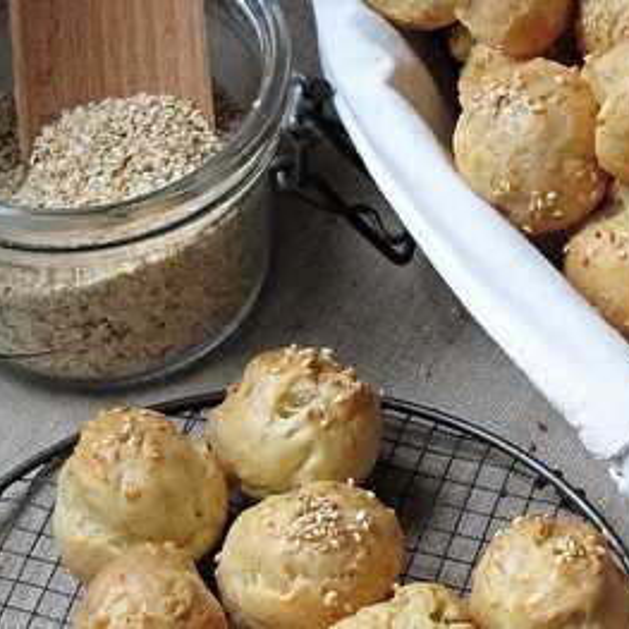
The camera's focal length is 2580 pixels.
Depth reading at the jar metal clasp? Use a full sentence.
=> From the viewpoint of this photo, the jar metal clasp is 0.677 m away.
